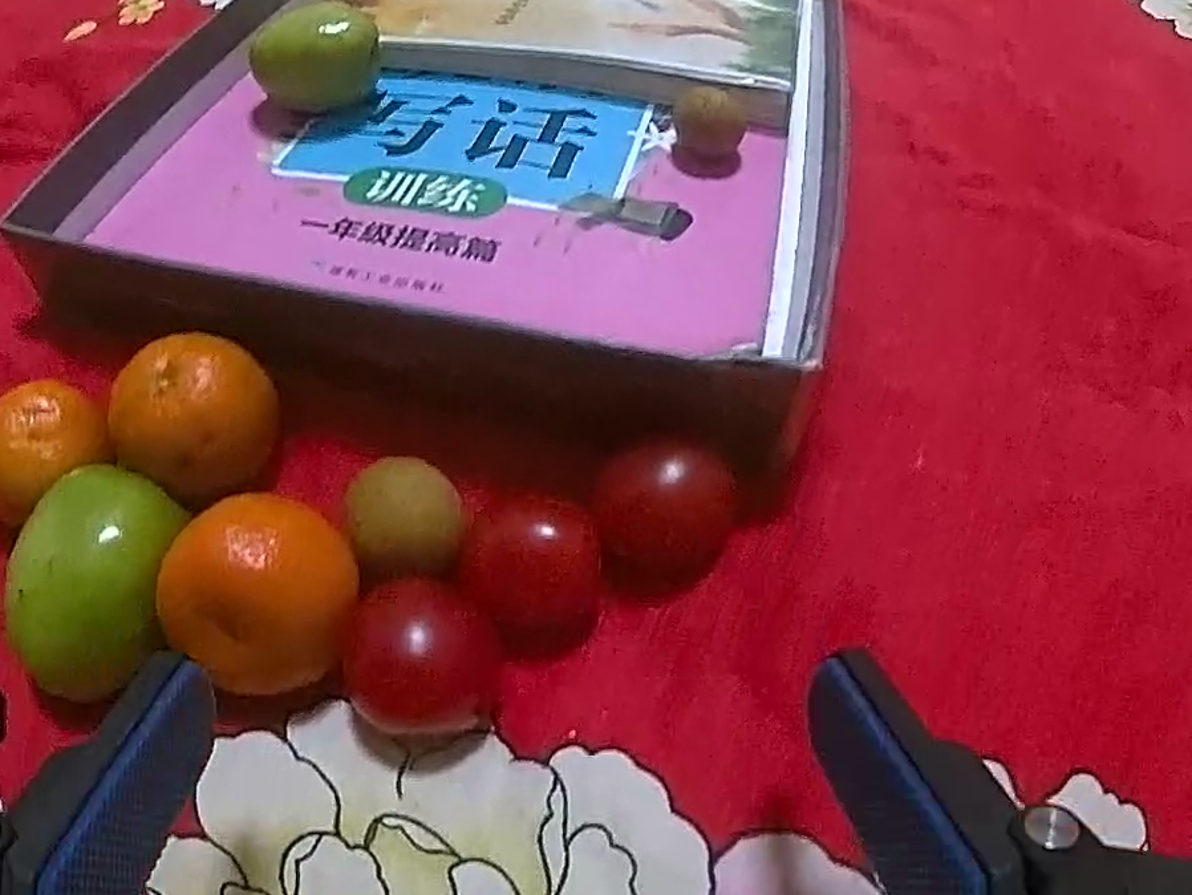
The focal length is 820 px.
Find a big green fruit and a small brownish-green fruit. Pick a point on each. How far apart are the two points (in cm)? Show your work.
Big green fruit: at (92, 579), depth: about 15.2 cm
Small brownish-green fruit: at (404, 519), depth: about 16.4 cm
Difference across the image: about 6.7 cm
Depth difference = 16.4 - 15.2 = 1.2 cm
Straight-line distance = sqrt(difference across the image^2 + depth difference^2) = sqrt(6.7^2 + 1.2^2) = 6.8 cm
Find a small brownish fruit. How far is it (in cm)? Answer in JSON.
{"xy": [709, 121], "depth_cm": 23.3}
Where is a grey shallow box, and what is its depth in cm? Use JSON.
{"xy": [394, 329], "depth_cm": 17.5}
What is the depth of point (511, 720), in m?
0.15
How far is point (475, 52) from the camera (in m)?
0.27
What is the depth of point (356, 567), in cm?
16.1
